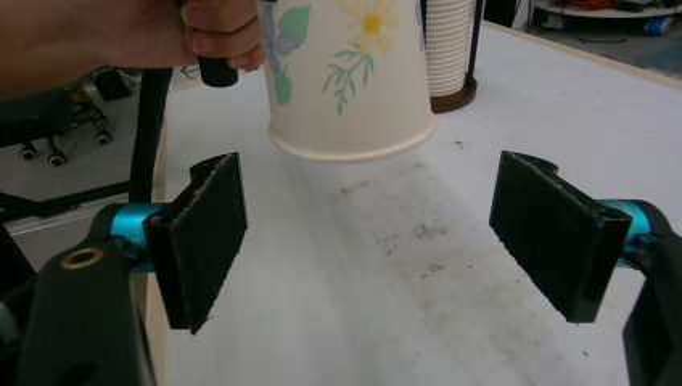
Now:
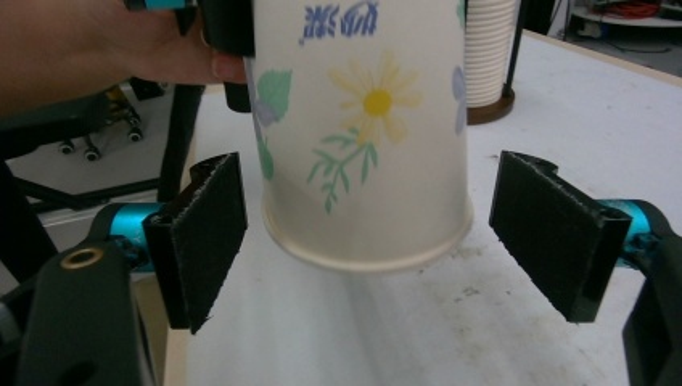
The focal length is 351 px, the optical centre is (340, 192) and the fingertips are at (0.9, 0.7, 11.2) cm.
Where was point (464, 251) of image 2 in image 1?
[429, 231]
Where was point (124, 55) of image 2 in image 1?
[97, 42]
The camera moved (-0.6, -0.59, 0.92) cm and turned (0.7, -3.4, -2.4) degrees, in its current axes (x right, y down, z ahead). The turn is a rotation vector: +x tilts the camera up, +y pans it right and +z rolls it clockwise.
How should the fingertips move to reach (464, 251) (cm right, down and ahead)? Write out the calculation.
Match in image 1: (429, 231)
Lens distortion: small
Without the rotation = (429, 231) rotated by (-0.7, 3.4, 2.4) degrees = (450, 240)
Parallax in x = 450 - 464 = -14 px
Pixels from centre = 450 - 340 = 110 px
Depth = (focal length × move right - pixels from centre × move ahead) / parallax = (351 × (-0.6) - 110 × 0.92) / (-14) = (-210.6 - 101.2) / (-14) = -311.8 / (-14) = 22.3 cm
Right of the camera = (x - centre x) × depth / focal length = (464 - 340) × 22.3 / 351 = 7.9 cm
Down from the camera = (y - centre y) × depth / focal length = (251 - 192) × 22.3 / 351 = 3.7 cm
Offset = (right, down, depth) - fingertips = (7.9, 3.7, 22.3) - (0.9, 0.7, 11.2) = (7.0, 3.0, 11.1) cm
Would closing now pinch that exact spot? no
